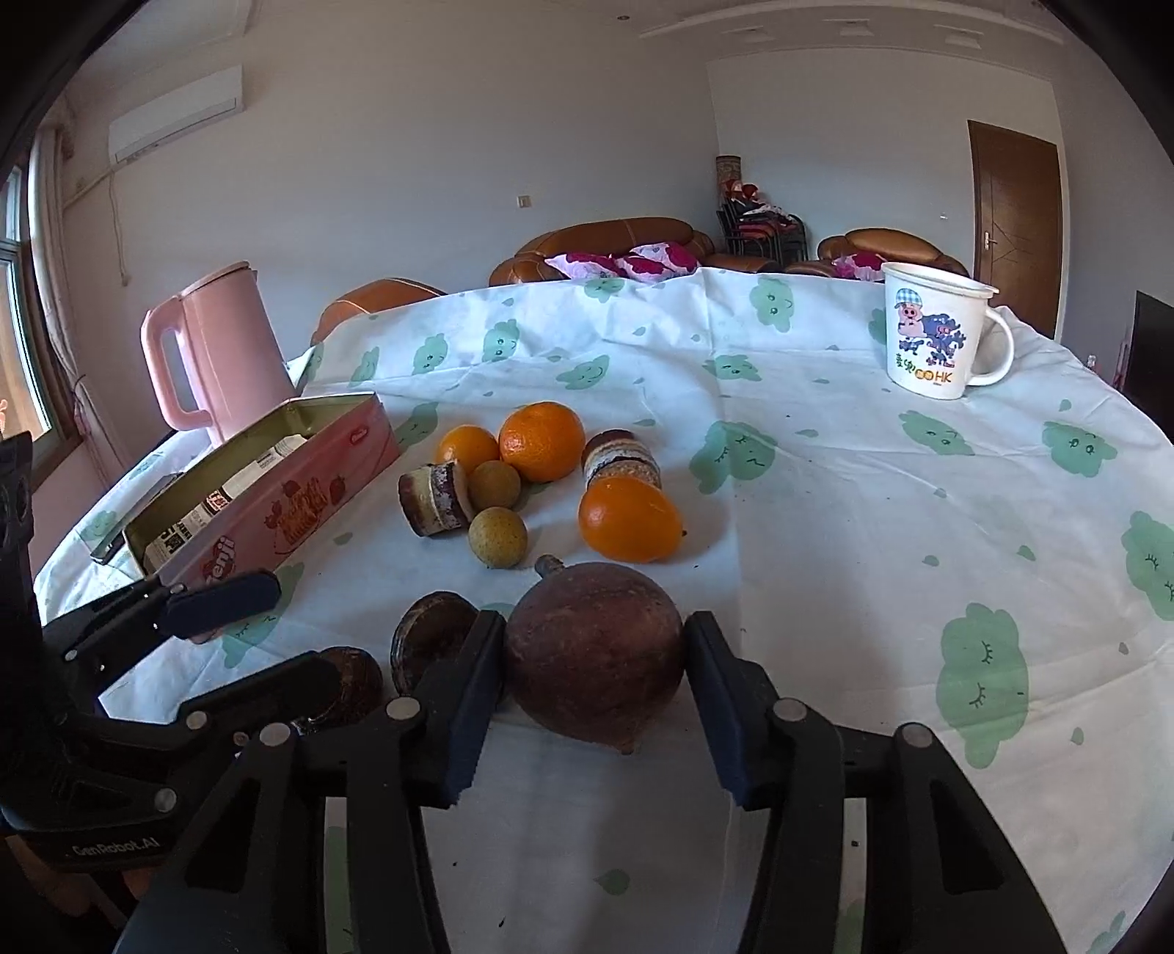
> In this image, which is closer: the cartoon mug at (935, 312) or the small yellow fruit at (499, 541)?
The small yellow fruit
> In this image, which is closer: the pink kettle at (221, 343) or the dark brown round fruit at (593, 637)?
The dark brown round fruit
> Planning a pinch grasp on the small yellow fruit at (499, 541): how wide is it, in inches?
1.0 in
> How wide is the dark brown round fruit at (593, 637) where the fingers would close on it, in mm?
44 mm
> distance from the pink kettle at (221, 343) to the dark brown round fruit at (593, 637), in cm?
56.3 cm
